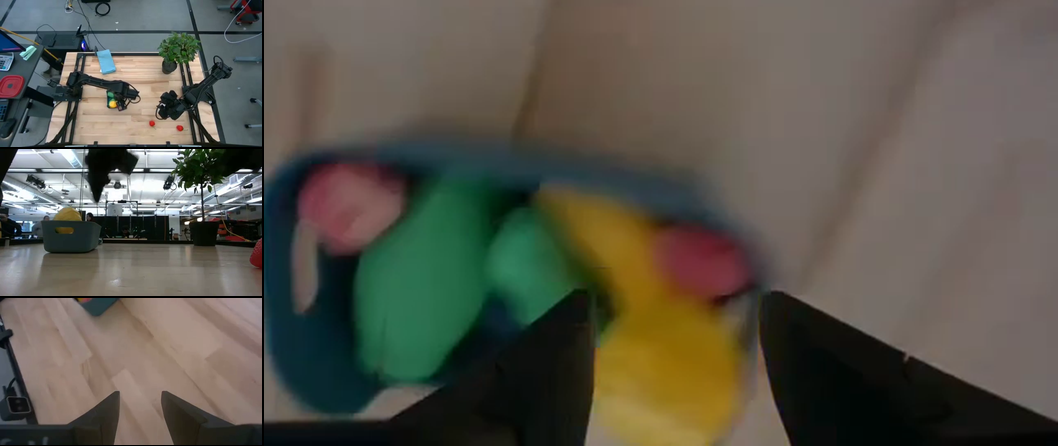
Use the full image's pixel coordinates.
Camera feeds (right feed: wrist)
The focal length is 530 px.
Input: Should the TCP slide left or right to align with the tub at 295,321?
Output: left
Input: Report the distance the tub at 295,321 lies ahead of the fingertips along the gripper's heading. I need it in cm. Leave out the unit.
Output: 6
